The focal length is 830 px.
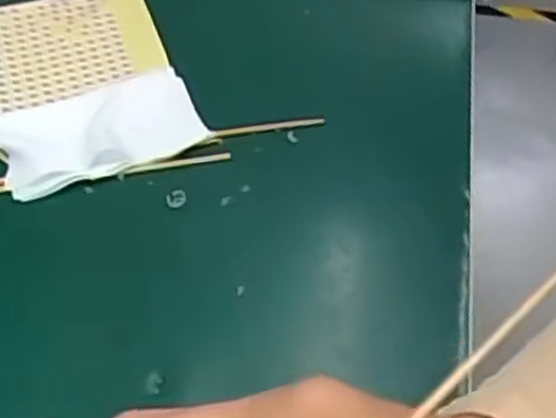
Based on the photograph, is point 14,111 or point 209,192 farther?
point 14,111

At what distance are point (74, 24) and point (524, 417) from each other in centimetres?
35.9

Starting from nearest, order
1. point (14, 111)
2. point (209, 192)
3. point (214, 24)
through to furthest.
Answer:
point (209, 192) < point (14, 111) < point (214, 24)

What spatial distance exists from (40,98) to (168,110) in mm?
75

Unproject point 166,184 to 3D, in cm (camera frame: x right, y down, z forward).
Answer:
(-5.2, -1.2, 39.8)

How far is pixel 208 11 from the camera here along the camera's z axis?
552 mm

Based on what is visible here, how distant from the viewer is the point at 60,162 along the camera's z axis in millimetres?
397

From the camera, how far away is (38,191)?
0.398 metres

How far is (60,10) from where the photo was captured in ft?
1.646

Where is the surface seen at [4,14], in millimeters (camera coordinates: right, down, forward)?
(-159, -114, 498)

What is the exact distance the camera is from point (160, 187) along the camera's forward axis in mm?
397

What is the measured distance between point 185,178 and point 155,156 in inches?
0.76

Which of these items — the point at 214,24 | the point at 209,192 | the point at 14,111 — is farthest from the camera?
the point at 214,24

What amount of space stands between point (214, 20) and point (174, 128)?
6.39 inches

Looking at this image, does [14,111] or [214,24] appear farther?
[214,24]

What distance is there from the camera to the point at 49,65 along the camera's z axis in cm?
46.8

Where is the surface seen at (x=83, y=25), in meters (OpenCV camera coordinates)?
(-0.113, -0.107, 0.491)

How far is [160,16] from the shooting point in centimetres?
56.7

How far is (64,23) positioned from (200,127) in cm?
13.6

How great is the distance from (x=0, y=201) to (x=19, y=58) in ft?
0.362

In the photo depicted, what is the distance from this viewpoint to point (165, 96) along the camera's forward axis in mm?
427

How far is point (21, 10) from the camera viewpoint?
500 mm
